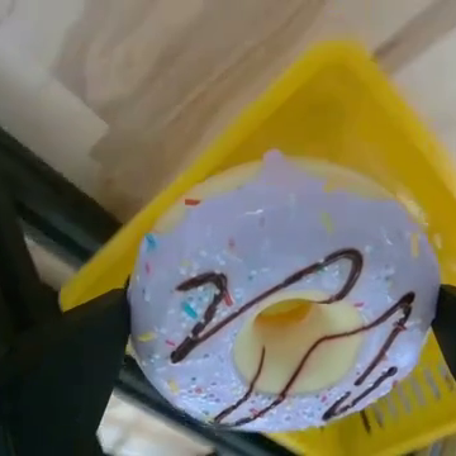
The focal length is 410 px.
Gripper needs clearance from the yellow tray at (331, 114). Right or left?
Left
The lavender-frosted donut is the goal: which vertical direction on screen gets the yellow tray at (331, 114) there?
Down
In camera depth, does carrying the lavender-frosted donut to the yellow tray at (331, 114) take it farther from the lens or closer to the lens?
Farther
